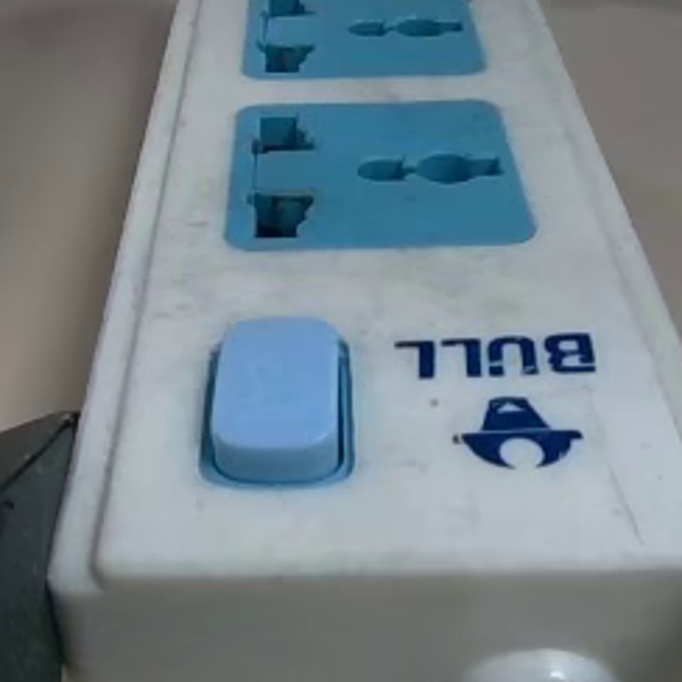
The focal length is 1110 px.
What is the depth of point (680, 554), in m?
0.084
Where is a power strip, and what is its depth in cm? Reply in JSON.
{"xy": [403, 493], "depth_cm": 9.0}
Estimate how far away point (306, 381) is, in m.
0.096
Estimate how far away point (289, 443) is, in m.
0.090
